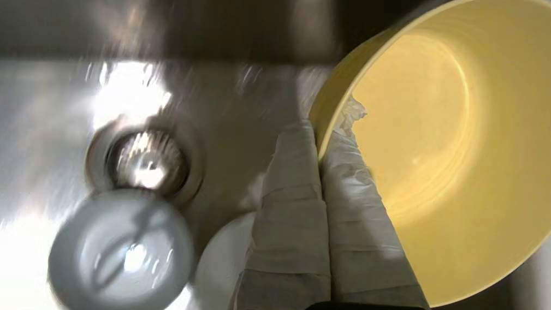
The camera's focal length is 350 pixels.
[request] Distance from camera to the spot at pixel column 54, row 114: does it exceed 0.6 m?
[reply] Nope
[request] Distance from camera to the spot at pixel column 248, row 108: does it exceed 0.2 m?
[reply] Yep
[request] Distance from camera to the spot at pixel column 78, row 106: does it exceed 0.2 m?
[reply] Yep
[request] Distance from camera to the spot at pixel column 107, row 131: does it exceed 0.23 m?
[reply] Yep
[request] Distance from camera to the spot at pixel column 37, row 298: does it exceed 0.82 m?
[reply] Nope
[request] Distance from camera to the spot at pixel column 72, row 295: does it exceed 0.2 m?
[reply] Yep
